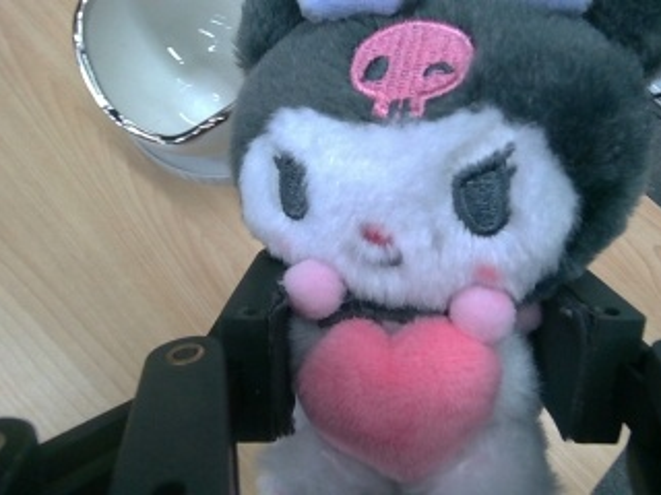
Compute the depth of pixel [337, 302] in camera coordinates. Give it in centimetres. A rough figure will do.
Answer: 8 cm.
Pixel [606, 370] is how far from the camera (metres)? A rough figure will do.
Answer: 0.07 m.
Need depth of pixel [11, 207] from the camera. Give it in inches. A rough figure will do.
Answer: 14 in.
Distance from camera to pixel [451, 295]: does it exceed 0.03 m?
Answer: Yes.
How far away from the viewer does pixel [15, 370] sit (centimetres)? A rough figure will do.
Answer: 33 cm.
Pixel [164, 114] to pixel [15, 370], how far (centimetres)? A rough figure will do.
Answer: 20 cm.
